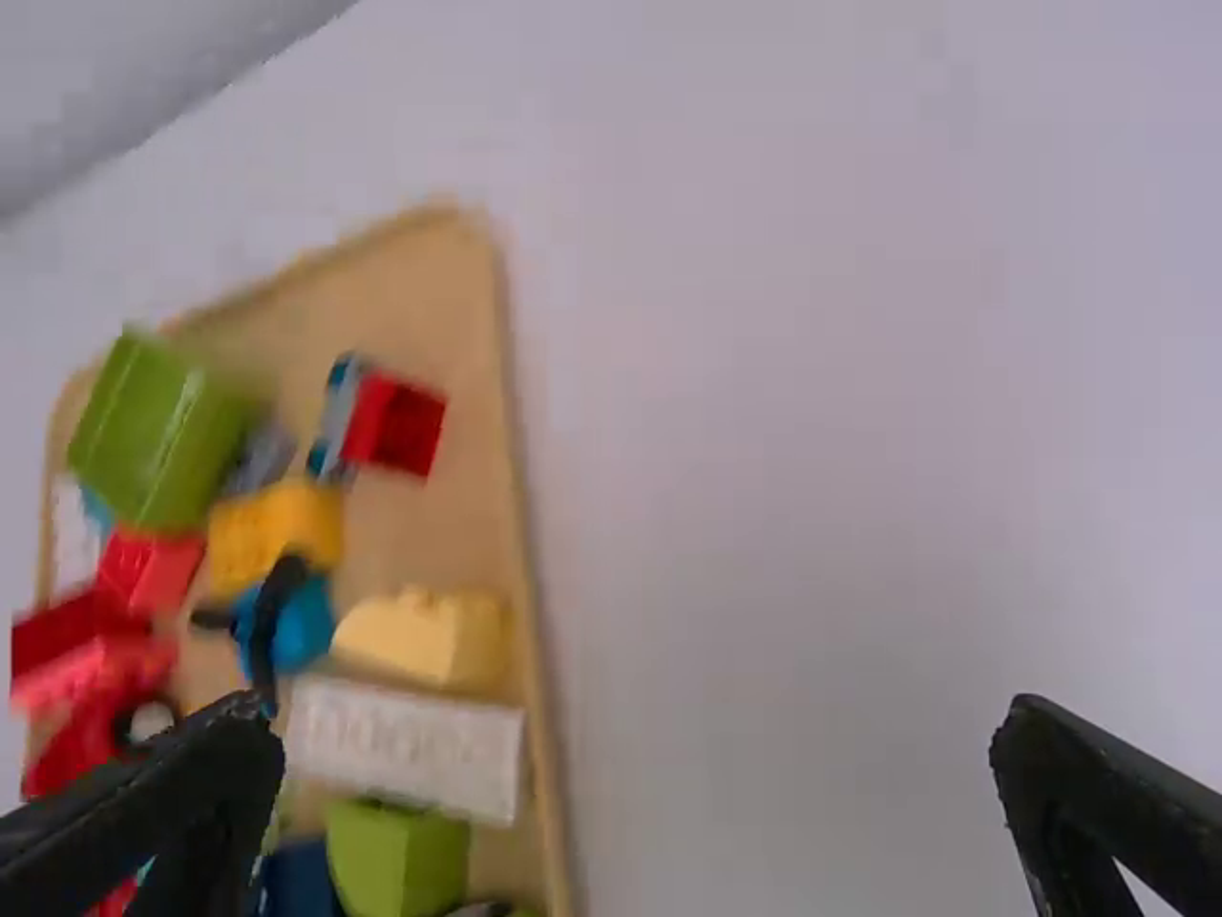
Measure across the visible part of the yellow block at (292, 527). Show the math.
True span ≈ 5.5 cm
Opposite edges: (209, 552), (343, 513)
Span in pixels = sqrt((343 - 209)^2 + (552 - 513)^2) = 140 px
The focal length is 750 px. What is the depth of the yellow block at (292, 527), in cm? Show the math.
Distance = focal length * true span / span in pixels = 750 * 5.5 / 140 = 29.5 cm
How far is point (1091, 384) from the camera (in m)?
0.188
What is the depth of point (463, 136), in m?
0.297
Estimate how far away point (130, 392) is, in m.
0.286
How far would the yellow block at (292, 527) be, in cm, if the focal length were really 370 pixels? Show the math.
Distance = focal length * true span / span in pixels = 370 * 5.5 / 140 = 14.5 cm
